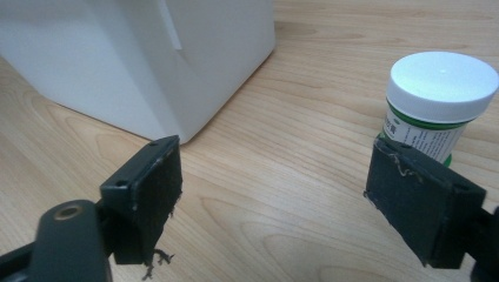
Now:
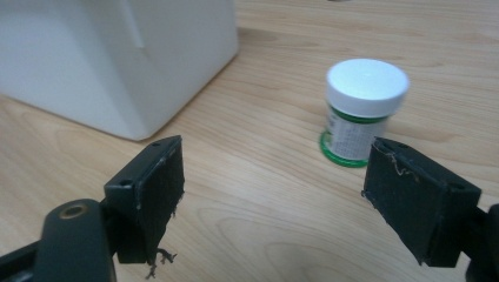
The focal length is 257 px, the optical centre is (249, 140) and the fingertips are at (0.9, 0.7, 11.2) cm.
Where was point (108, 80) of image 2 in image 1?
[145, 84]
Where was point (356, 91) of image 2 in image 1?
[427, 91]
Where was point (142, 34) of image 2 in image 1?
[180, 35]
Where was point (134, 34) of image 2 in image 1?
[172, 36]
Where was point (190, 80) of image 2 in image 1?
[227, 81]
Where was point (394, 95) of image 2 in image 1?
[479, 97]
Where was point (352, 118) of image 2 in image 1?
[421, 123]
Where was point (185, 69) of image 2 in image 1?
[222, 70]
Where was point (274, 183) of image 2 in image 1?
[323, 195]
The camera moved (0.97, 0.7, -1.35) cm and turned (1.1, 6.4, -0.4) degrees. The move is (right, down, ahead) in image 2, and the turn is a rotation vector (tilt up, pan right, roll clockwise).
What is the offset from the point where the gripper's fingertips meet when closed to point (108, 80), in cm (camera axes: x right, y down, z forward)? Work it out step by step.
In image 1: (145, 84)
Lens distortion: small
With the camera's turn undone = (145, 84) rotated by (-1.1, -6.4, 0.4) degrees = (111, 85)
Disparity in y = 85 - 80 = 5 px, too small to triangulate
Depth by eye ≈ 15.8 cm
Right of the camera = (x - centre x) × depth / focal length = (108 - 249) × 15.8 / 257 = -8.7 cm
Down from the camera = (y - centre y) × depth / focal length = (80 - 140) × 15.8 / 257 = -3.7 cm
From the fingertips = (right, down, depth) - fingertips = (-8.7, -3.7, 15.8) - (0.9, 0.7, 11.2) = (-9.6, -4.4, 4.6) cm
Between the fingers? no
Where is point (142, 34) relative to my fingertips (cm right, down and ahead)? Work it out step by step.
In image 1: (180, 35)
Lens distortion: small
With the camera's turn undone = (180, 35) rotated by (-1.1, -6.4, 0.4) degrees = (150, 36)
Disparity in x = 150 - 142 = 8 px, too small to triangulate
Depth by eye ≈ 16.1 cm
Right of the camera = (x - centre x) × depth / focal length = (142 - 249) × 16.1 / 257 = -6.7 cm
Down from the camera = (y - centre y) × depth / focal length = (34 - 140) × 16.1 / 257 = -6.6 cm
From the fingertips = (right, down, depth) - fingertips = (-6.7, -6.6, 16.1) - (0.9, 0.7, 11.2) = (-7.6, -7.3, 4.9) cm
Between the fingers? no
